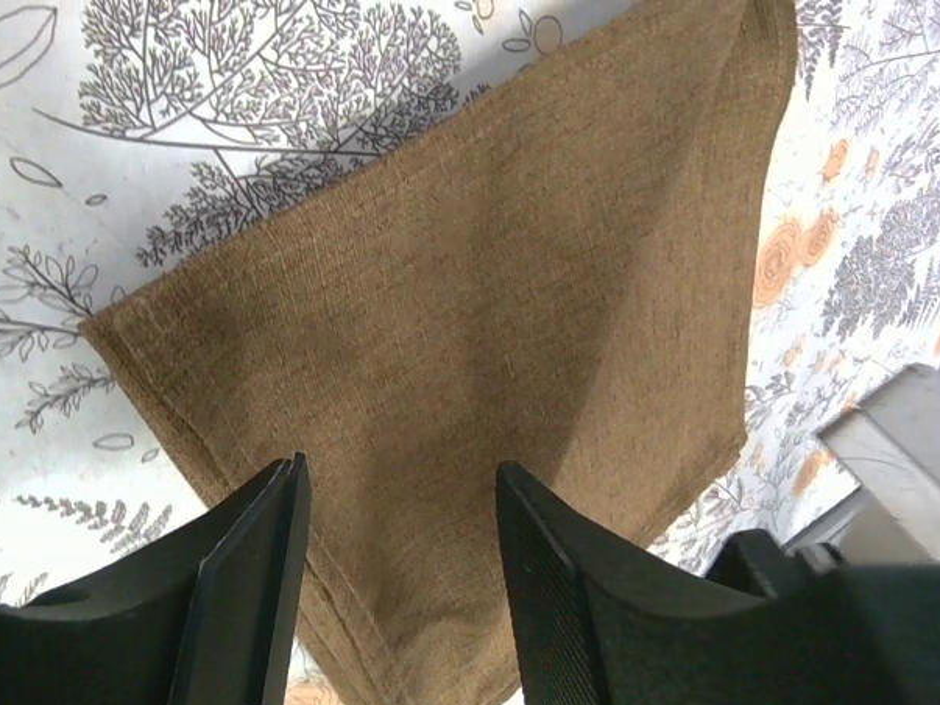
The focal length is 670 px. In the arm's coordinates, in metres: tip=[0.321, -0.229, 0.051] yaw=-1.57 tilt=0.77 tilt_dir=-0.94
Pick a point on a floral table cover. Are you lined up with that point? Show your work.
Floral table cover: at (7, 152)
Spot straight below the gripper: (312, 404)
Offset right in the image ~ -0.056 m
Offset up in the image ~ 0.067 m
Image right, in the arm's axes = (cos(yaw), sin(yaw)) = (cos(-1.57), sin(-1.57)) = (0.001, -1.000)
Image up, in the arm's axes = (-sin(yaw), cos(yaw)) = (1.000, 0.001)
Move = offset right * image right + offset up * image up = -0.056 * (0.001, -1.000) + 0.067 * (1.000, 0.001) = (0.067, 0.056) m
Goal = tip + move = (0.321, -0.229) + (0.067, 0.056) = (0.388, -0.173) m
Length of the move = sqrt(0.067**2 + 0.056**2) = 0.087 m
Lined up (within 0.02 m)? 0.087 >= 0.02, so no
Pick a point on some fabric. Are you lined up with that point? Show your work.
Fabric: at (484, 311)
Spot straight below the gripper: (312, 404)
Offset right in the image ~ 0.058 m
Offset up in the image ~ 0.014 m
Image right, in the arm's axes = (cos(yaw), sin(yaw)) = (cos(-1.57), sin(-1.57)) = (0.001, -1.000)
Image up, in the arm's axes = (-sin(yaw), cos(yaw)) = (1.000, 0.001)
Move = offset right * image right + offset up * image up = 0.058 * (0.001, -1.000) + 0.014 * (1.000, 0.001) = (0.014, -0.058) m
Goal = tip + move = (0.321, -0.229) + (0.014, -0.058) = (0.335, -0.287) m
Length of the move = sqrt(0.014**2 + (-0.058)**2) = 0.060 m
Lined up (within 0.02 m)? 0.060 >= 0.02, so no
